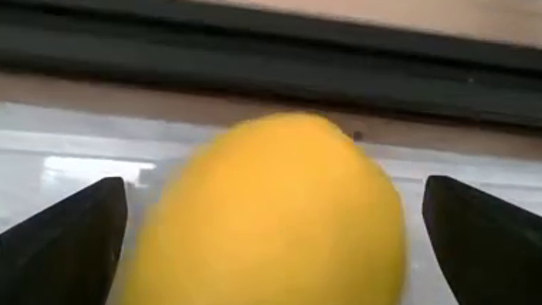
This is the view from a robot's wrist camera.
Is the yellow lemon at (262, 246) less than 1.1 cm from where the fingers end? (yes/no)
No.
